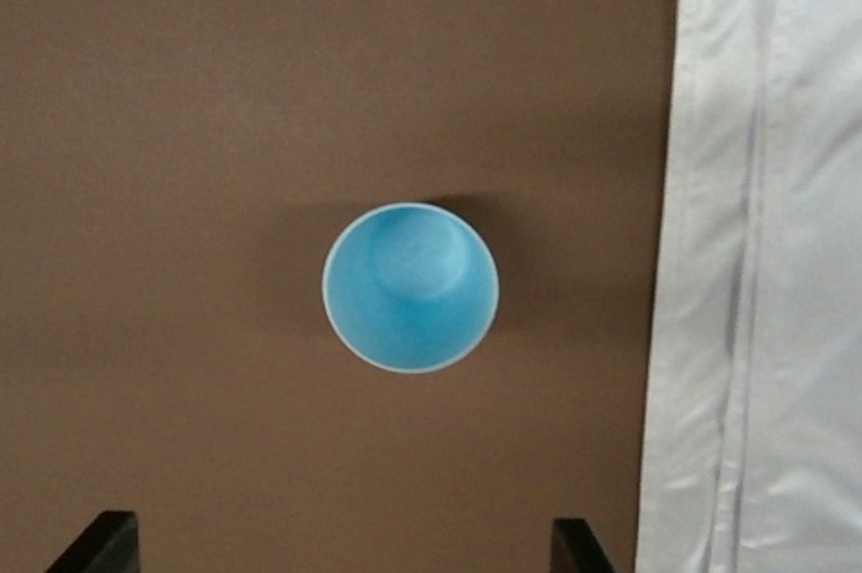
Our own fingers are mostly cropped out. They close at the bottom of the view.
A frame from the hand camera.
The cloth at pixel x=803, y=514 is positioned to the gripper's right.
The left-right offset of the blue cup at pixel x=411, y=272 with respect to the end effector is 0.021 m right.
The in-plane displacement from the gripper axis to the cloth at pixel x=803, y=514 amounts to 0.243 m right and 0.087 m down.
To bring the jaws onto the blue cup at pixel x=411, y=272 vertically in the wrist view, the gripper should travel 0.049 m up.
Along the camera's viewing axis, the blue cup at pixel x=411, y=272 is 0.388 m out.
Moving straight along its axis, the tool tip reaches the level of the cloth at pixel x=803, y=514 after 0.223 m.
